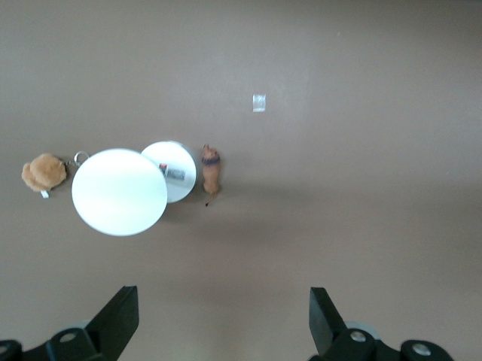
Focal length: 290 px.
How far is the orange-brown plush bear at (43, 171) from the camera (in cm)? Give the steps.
Real size ≈ 6.1 cm
Endpoints: (36, 158), (52, 187)
Size in pixels = √((52 − 36)² + (187 − 158)²) = 33 px
Distance from the camera = focal length × real size ÷ size in pixels = 290 × 6.1 ÷ 33 = 53.6 cm
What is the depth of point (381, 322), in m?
0.660
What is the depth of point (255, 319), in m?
0.657
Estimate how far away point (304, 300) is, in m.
0.648
